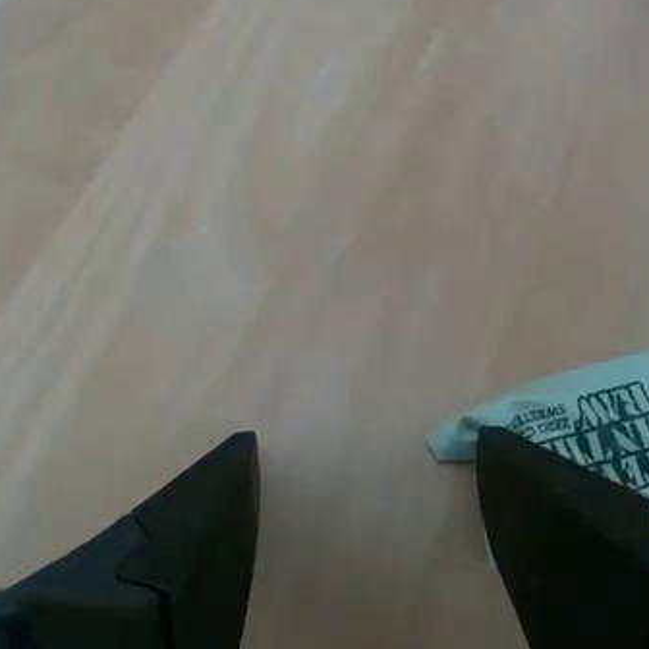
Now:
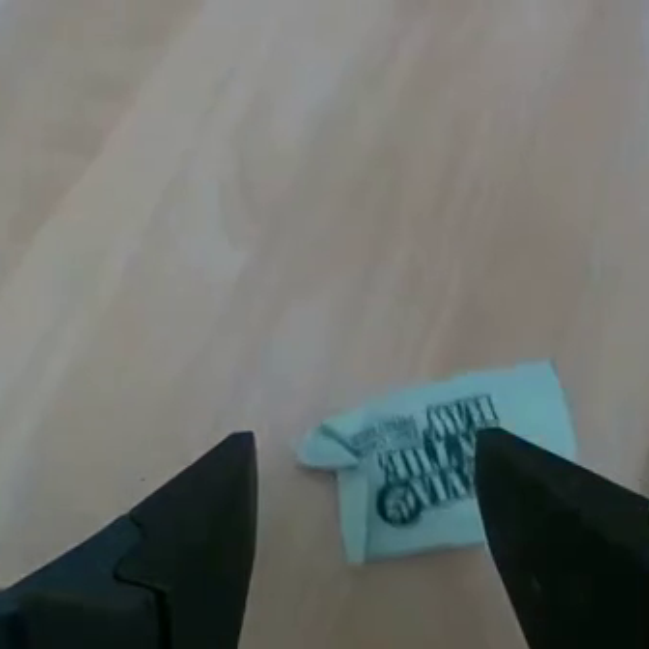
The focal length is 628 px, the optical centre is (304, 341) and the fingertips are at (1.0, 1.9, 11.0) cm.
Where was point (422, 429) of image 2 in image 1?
[573, 418]
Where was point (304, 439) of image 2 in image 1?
[445, 432]
